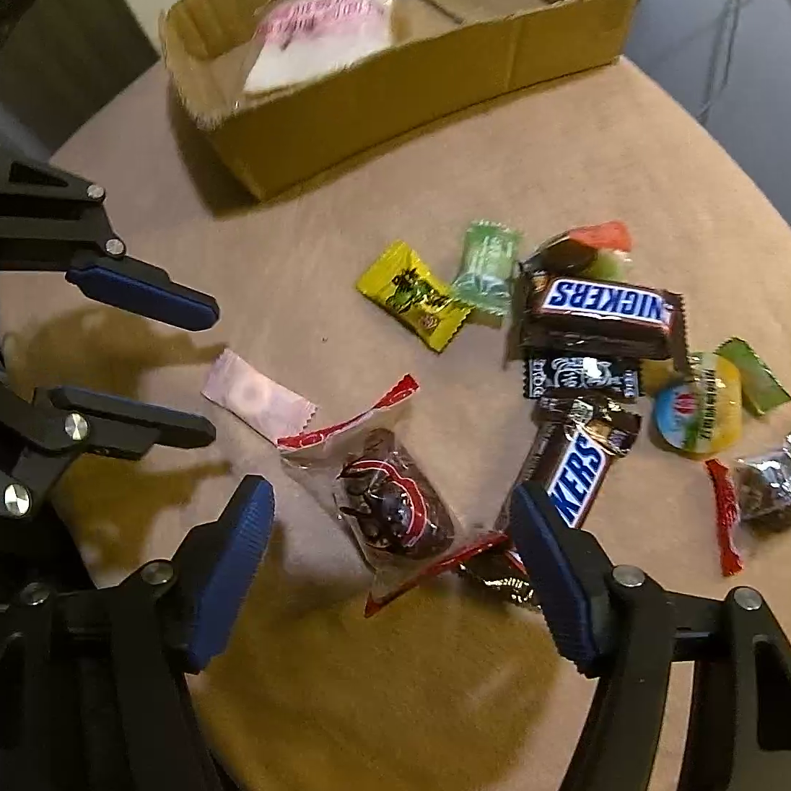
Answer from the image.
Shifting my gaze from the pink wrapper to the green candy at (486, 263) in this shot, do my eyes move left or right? right
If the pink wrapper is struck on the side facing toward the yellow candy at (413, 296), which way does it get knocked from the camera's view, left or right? left
